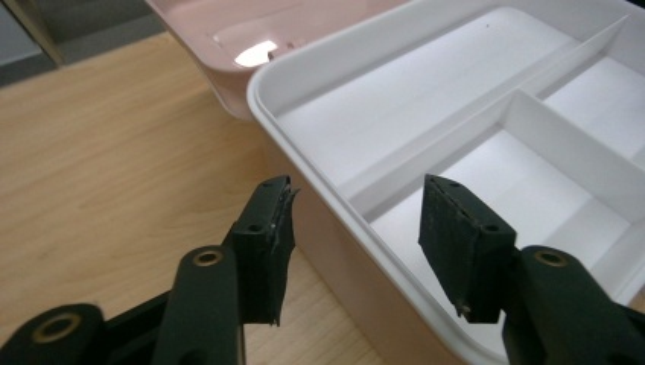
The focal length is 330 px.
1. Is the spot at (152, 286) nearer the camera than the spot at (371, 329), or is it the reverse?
The spot at (371, 329) is in front.
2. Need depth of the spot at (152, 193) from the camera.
Roughly 26.4 centimetres.
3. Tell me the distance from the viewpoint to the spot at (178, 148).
Its depth is about 28.9 centimetres.
